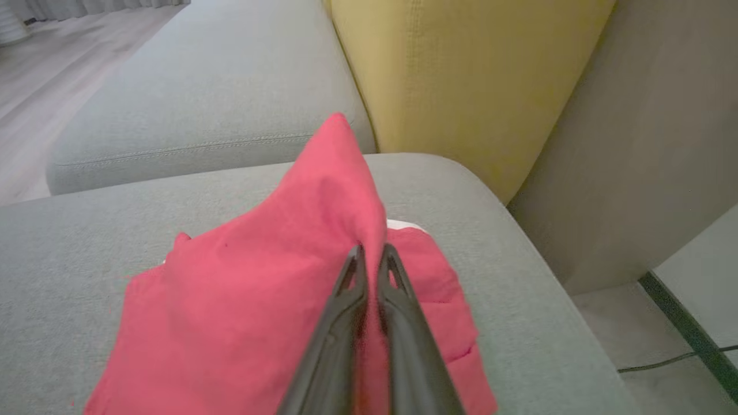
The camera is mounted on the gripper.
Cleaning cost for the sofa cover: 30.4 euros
Determine whether the yellow backrest near (x=461, y=75) or the point at (x=399, y=191) is closer to the camera.
The point at (x=399, y=191).
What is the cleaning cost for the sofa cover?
30.4 euros
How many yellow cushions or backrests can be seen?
Just one
Which sits closer to the camera, the point at (x=89, y=31) or the point at (x=440, y=78), in this frame?
The point at (x=440, y=78).
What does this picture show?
A gripper is holding up part of a pinkish-red cloth over a grey upholstered seat, with a yellow backrest behind it.
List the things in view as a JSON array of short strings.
["pinkish-red cloth", "gripper fingers", "grey seat cushions", "yellow backrest", "floor", "thin cable"]
